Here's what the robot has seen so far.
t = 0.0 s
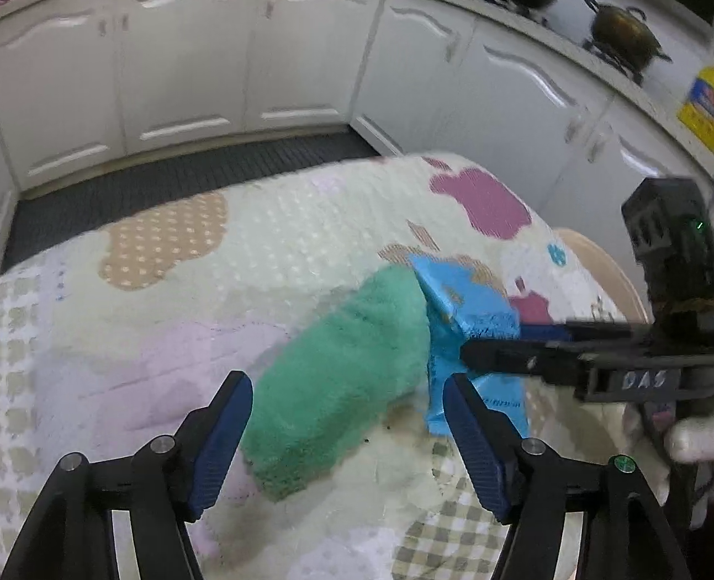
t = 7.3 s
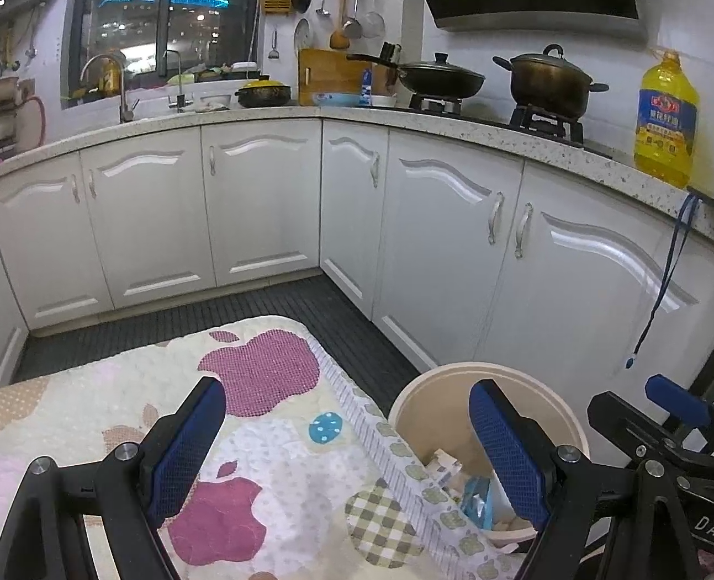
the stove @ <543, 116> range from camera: 69.2 centimeters
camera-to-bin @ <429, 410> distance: 46.7 centimeters
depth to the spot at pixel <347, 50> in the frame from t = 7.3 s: 133.5 centimeters
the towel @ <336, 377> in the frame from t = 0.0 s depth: 15.1 centimeters
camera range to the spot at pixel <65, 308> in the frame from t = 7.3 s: 100.2 centimeters
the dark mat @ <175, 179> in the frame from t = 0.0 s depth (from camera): 100.4 centimeters
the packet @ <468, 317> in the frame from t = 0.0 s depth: 19.0 centimeters
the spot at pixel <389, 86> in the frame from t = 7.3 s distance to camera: 133.8 centimeters
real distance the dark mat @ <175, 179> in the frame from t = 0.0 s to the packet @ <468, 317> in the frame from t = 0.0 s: 113.4 centimeters
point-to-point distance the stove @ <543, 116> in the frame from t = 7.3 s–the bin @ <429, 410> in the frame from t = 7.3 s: 75.5 centimeters
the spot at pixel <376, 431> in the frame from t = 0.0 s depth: 17.8 centimeters
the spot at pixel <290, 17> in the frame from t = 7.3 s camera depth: 131.7 centimeters
